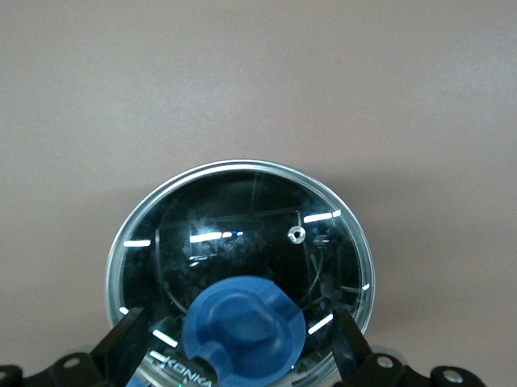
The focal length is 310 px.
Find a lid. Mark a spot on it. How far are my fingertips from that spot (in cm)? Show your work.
Where the fingertips would meet: at (241, 315), depth ≈ 16.4 cm
Lid: at (236, 218), depth ≈ 19.6 cm
Forward = object depth − fingertip depth = 19.6 − 16.4 = 3.2 cm
Right of the fingertips ≈ -0.5 cm
Down from the fingertips ≈ -4.9 cm
Distance = √(forward² + right² + down²) = √(3.2² + (-0.5)² + (-4.9)²) = 5.9 cm
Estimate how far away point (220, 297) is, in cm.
15.4
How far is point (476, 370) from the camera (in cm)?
32.4
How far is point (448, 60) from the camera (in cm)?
27.7
